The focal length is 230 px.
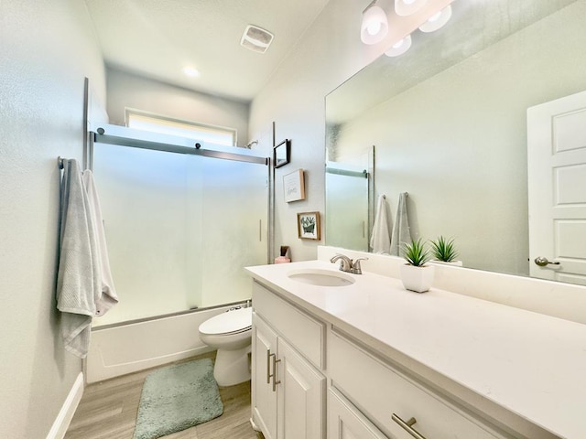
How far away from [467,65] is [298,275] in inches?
47.1

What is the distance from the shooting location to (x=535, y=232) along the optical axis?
0.73 meters

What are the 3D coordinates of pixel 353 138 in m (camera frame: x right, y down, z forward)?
(0.37, -0.49, 1.38)

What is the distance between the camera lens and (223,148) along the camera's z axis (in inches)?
92.4

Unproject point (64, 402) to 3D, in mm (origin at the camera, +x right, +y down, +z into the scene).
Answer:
(-1280, 1028, 1265)

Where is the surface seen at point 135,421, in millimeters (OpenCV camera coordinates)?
(-913, 1174, 1312)

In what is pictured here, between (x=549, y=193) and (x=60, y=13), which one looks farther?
(x=60, y=13)

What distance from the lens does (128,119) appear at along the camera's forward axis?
2.39 metres

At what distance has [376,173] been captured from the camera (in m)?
1.24

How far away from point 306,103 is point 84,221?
163 centimetres

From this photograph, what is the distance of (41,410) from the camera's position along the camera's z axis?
1002mm

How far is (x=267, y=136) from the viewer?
2.41 meters

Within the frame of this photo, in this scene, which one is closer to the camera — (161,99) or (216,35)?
(216,35)

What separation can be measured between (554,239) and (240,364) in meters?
1.83

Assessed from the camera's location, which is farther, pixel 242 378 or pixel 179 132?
pixel 179 132

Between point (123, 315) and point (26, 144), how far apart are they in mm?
1520

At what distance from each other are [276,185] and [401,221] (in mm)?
1432

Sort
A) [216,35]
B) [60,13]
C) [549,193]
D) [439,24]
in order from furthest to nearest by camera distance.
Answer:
[216,35], [60,13], [439,24], [549,193]

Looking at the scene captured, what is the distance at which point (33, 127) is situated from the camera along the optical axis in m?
0.93

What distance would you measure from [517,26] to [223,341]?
6.84ft

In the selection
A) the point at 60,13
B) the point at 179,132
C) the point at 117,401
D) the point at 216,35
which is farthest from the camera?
the point at 179,132

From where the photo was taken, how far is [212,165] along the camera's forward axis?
2314 millimetres

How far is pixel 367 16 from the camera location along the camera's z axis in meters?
1.19
